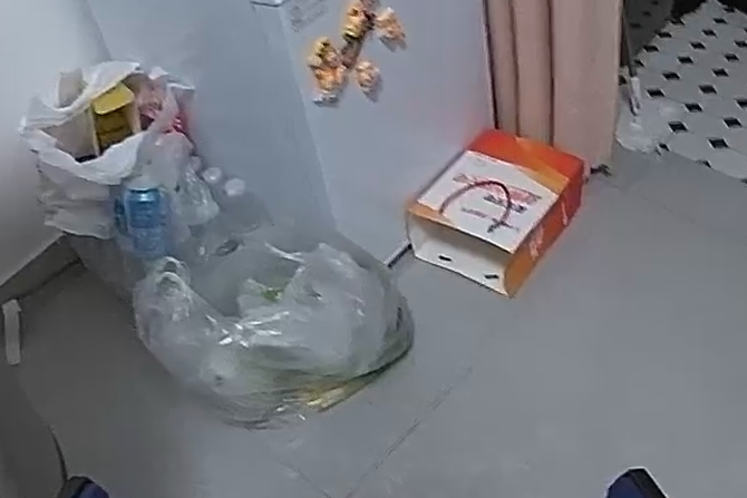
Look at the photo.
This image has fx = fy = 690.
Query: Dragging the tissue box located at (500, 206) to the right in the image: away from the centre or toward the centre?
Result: away from the centre
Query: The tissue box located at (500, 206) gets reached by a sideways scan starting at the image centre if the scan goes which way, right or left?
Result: right
